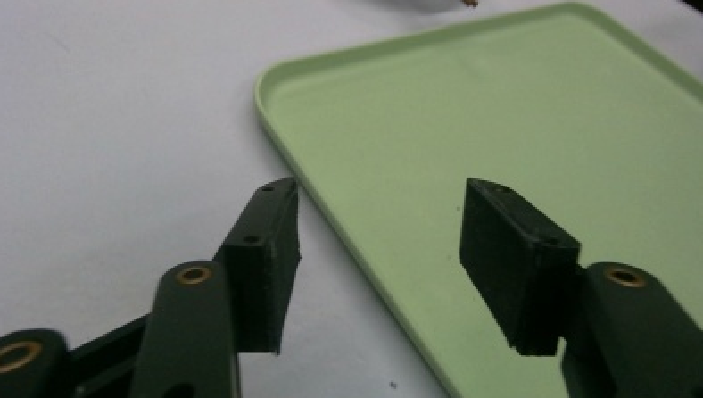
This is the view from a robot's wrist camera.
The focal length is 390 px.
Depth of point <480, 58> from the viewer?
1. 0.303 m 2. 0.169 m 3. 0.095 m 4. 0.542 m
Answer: 1
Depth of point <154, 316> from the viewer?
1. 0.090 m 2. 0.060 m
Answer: 2
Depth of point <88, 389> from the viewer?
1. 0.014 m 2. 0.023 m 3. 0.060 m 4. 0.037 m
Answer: 3
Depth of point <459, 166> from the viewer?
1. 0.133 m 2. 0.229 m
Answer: 2
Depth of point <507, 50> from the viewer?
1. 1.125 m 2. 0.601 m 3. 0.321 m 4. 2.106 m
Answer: 3
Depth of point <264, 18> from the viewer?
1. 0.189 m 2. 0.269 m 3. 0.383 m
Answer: 2
